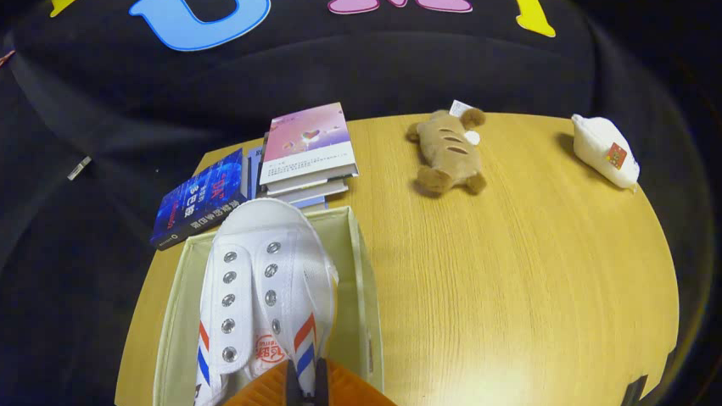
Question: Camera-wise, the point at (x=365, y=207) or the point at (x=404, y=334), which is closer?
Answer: point at (x=404, y=334)

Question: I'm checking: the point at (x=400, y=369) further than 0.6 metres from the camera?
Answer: No.

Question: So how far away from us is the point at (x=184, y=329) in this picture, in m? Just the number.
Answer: 0.197

